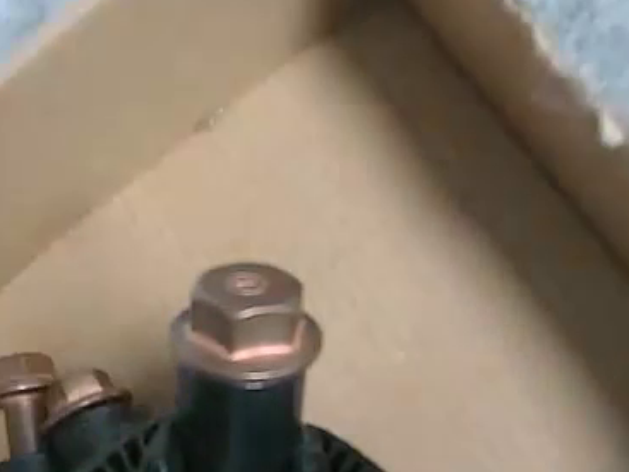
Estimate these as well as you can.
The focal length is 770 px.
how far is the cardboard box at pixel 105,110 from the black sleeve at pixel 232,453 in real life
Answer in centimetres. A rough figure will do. 10
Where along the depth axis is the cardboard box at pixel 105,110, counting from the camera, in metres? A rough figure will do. 0.18
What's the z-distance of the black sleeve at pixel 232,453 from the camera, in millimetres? 110
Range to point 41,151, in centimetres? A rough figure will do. 18
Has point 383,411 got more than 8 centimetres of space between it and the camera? yes
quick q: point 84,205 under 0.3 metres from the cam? yes
